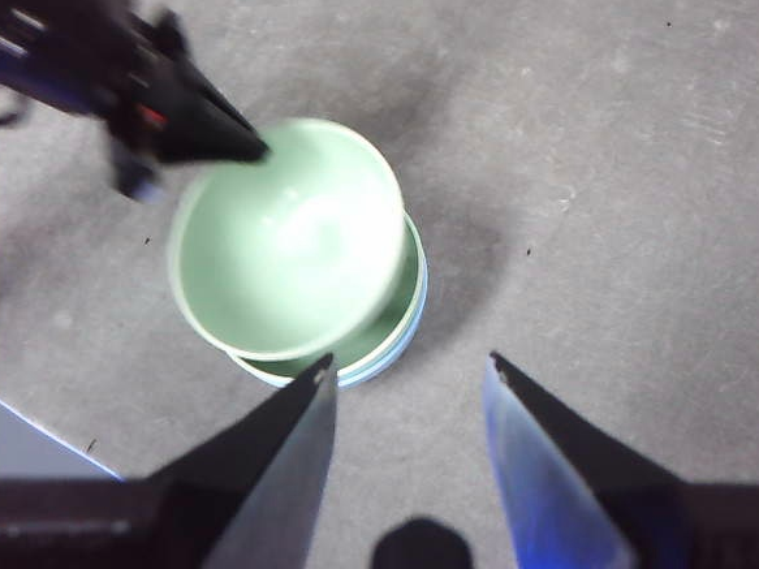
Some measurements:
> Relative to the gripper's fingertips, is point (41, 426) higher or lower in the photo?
Point (41, 426) is lower in the photo.
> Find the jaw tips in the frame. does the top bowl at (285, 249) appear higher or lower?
In the frame, the top bowl at (285, 249) appears higher than the jaw tips.
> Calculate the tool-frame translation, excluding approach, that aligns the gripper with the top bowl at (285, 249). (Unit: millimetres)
Go 76 mm to the left and 52 mm down.
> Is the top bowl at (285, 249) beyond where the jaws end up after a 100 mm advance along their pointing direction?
yep
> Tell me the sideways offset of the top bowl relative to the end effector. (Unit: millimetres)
It's 76 mm to the left.
